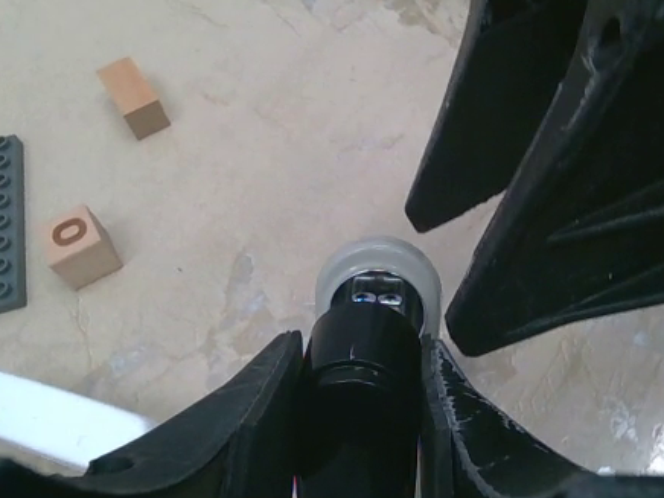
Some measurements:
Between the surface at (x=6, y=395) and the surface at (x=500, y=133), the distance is 25 centimeters.
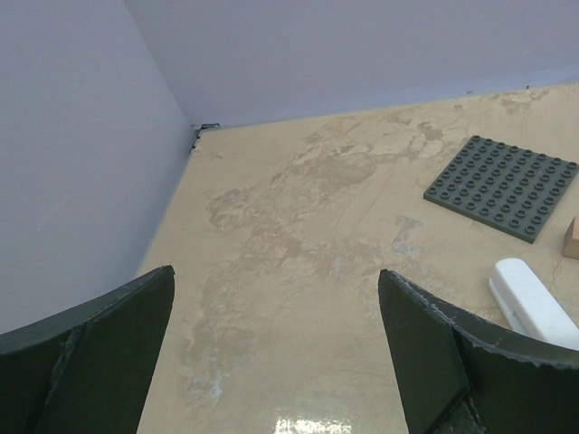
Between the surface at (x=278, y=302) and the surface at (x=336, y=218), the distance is 13 centimeters.
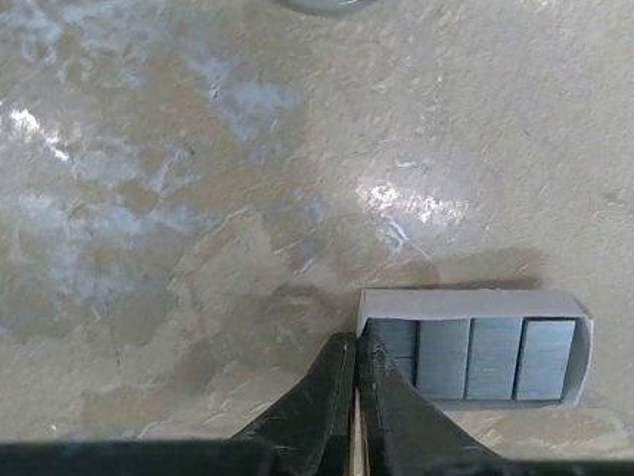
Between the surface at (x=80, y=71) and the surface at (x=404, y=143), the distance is 7 centimeters.
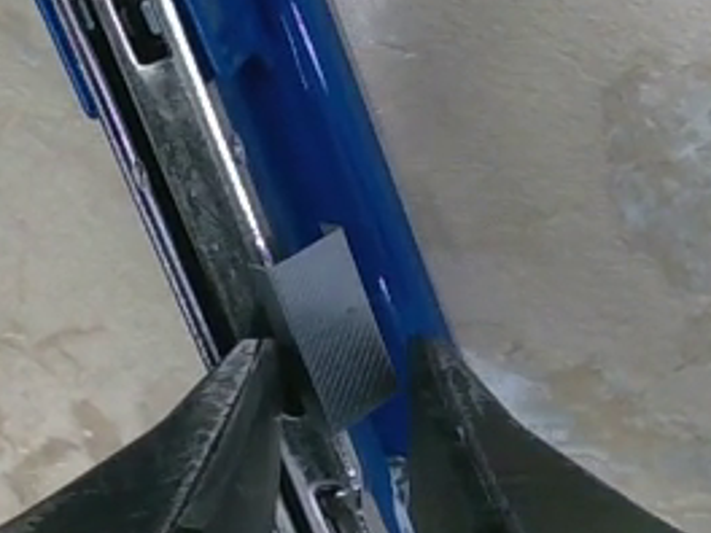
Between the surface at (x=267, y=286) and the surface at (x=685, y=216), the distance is 6 centimeters.
